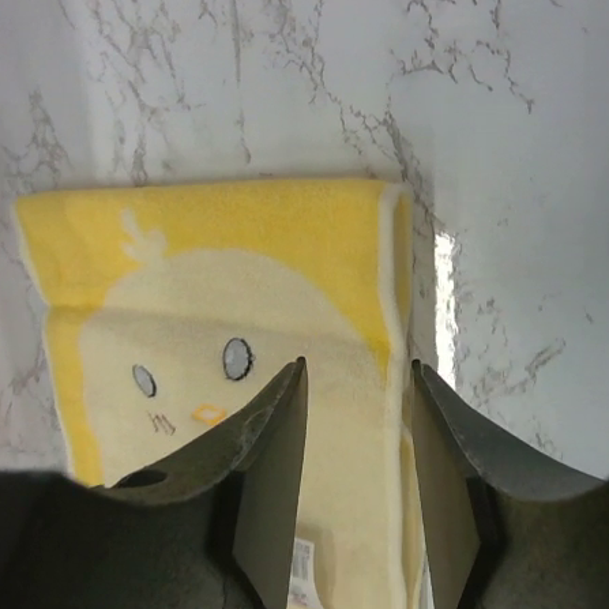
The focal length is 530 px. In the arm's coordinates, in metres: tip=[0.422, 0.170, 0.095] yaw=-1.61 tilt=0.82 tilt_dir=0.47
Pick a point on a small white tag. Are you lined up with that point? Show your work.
Small white tag: at (301, 591)
Going straight down, the gripper lands at: (447, 322)
Offset right in the image ≈ -0.068 m
Offset up in the image ≈ -0.140 m
Image right, in the arm's axes = (cos(yaw), sin(yaw)) = (cos(-1.61), sin(-1.61)) = (-0.039, -0.999)
Image up, in the arm's axes = (-sin(yaw), cos(yaw)) = (0.999, -0.039)
Move = offset right × image right + offset up × image up = -0.068 × (-0.039, -0.999) + (-0.140) × (0.999, -0.039) = (-0.137, 0.073) m
New position = tip + move = (0.422, 0.170) + (-0.137, 0.073) = (0.285, 0.243) m
Distance to move = √((-0.137)² + 0.073²) = 0.155 m
Lined up (within 0.02 m)? 0.155 ≥ 0.02, so no
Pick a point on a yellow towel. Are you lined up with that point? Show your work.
Yellow towel: at (183, 292)
Going straight down, the gripper lands at: (447, 322)
Offset right in the image ≈ -0.138 m
Offset up in the image ≈ 0.005 m
Image right, in the arm's axes = (cos(yaw), sin(yaw)) = (cos(-1.61), sin(-1.61)) = (-0.039, -0.999)
Image up, in the arm's axes = (-sin(yaw), cos(yaw)) = (0.999, -0.039)
Move = offset right × image right + offset up × image up = -0.138 × (-0.039, -0.999) + 0.005 × (0.999, -0.039) = (0.010, 0.138) m
New position = tip + move = (0.422, 0.170) + (0.010, 0.138) = (0.432, 0.308) m
Distance to move = √(0.010² + 0.138²) = 0.138 m
Lined up (within 0.02 m)? 0.138 ≥ 0.02, so no
